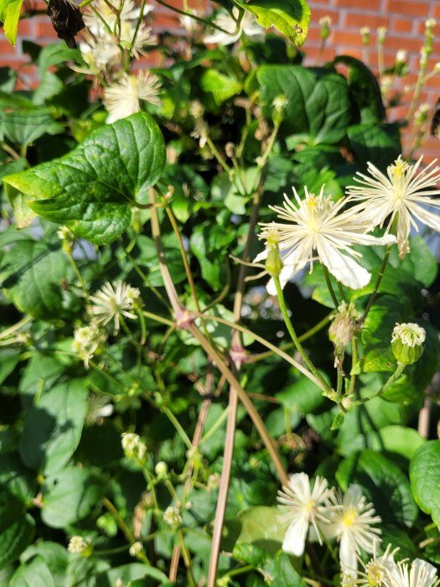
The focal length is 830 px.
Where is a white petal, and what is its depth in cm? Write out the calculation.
Location: (343, 267)
Edge pixels: (318, 246), (366, 284)
Apparent size = √((366 − 318)² + (284 − 246)²) = 61 px
Actual size ≈ 1.6 cm
Depth = focal length × actual size / apparent size = 830 × 1.6 / 61 = 21.8 cm
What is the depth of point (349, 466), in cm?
28.0
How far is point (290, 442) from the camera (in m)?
0.323
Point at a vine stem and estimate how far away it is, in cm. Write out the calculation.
Location: (267, 345)
Edge pixels: (202, 314), (326, 384)
Apparent size = √((326 − 202)² + (384 − 314)²) = 142 px
Actual size ≈ 4.0 cm
Depth = focal length × actual size / apparent size = 830 × 4.0 / 142 = 23.4 cm
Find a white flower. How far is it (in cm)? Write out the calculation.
Location: (320, 239)
Edge pixels: (261, 224), (394, 241)
Apparent size = √((394 − 261)² + (241 − 224)²) = 134 px
Actual size ≈ 3.6 cm
Depth = focal length × actual size / apparent size = 830 × 3.6 / 134 = 22.3 cm
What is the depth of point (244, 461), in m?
0.306
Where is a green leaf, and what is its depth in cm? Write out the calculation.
Location: (96, 179)
Edge pixels: (36, 211), (163, 142)
Apparent size = √((163 − 36)² + (211 − 142)²) = 145 px
Actual size ≈ 4.2 cm
Depth = focal length × actual size / apparent size = 830 × 4.2 / 145 = 24.0 cm
